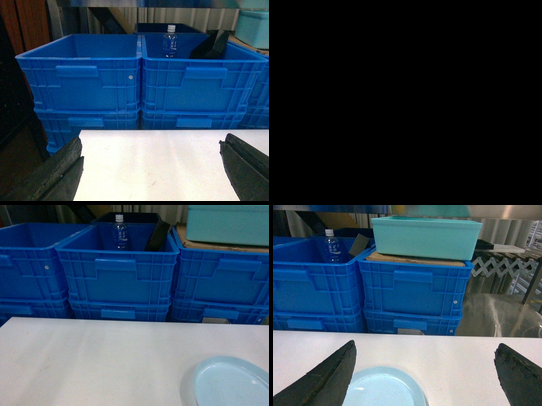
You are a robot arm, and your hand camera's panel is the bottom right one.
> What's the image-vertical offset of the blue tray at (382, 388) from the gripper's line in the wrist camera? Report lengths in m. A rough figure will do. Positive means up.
-0.25
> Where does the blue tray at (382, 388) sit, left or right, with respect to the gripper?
left
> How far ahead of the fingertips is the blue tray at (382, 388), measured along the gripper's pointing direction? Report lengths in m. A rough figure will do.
0.14
